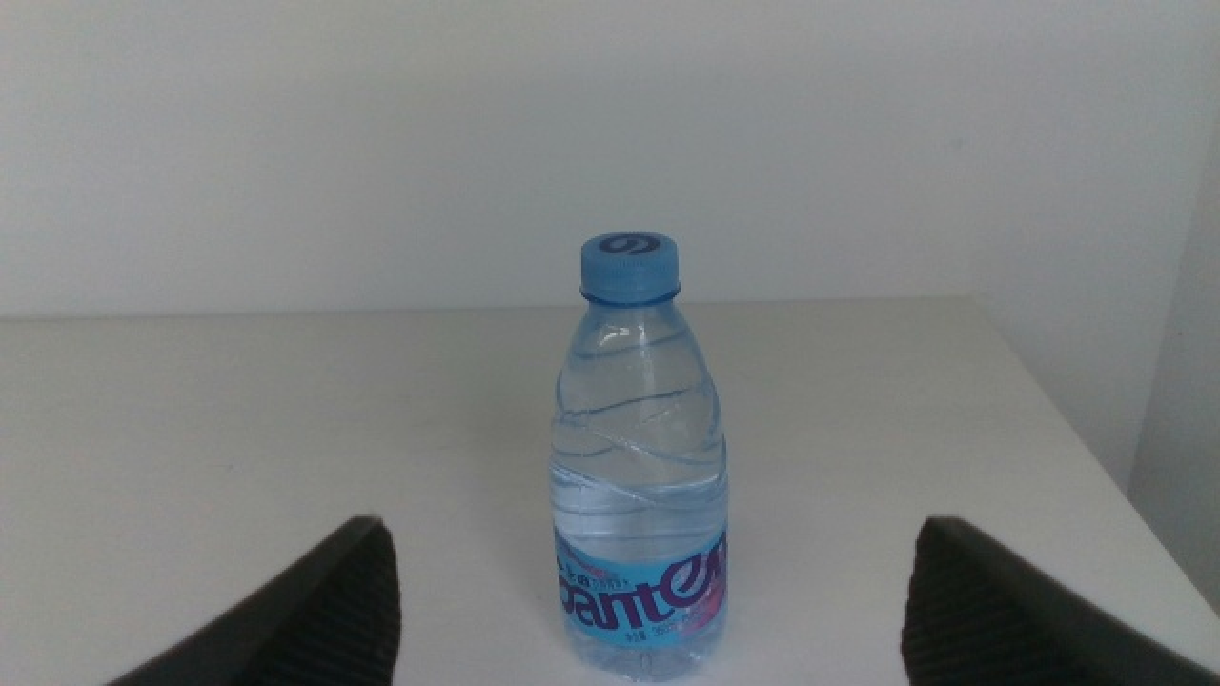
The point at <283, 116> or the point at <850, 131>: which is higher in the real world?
the point at <283, 116>
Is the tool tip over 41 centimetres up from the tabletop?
no
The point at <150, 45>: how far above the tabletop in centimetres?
19.6 centimetres
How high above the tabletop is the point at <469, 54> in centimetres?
18.2 centimetres
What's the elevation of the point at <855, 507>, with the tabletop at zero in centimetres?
0.0 centimetres
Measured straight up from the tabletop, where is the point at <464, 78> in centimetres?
16.7 centimetres
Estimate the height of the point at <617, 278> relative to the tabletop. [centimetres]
15.9 centimetres
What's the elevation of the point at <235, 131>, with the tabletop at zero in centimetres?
13.7 centimetres
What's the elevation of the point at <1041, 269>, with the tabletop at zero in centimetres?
2.2 centimetres
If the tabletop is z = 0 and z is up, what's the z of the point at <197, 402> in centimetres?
0.0 centimetres
